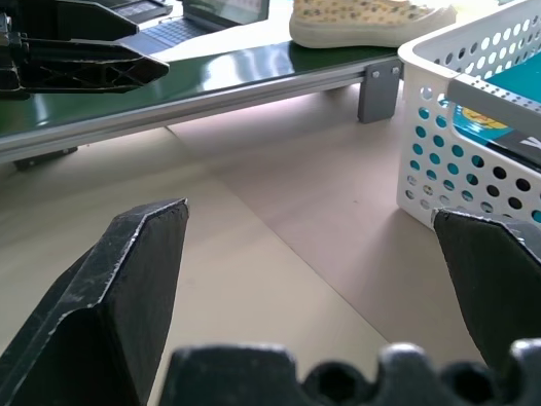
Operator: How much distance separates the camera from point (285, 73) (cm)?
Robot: Approximately 38.8 centimeters.
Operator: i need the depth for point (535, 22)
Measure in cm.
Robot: Approximately 34.0 centimeters.
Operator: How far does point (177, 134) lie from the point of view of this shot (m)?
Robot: Approximately 0.438 meters.
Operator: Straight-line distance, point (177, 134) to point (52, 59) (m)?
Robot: Approximately 0.207 meters.
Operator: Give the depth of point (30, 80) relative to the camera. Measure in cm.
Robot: Approximately 23.7 centimeters.
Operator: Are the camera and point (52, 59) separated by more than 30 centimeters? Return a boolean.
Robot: False
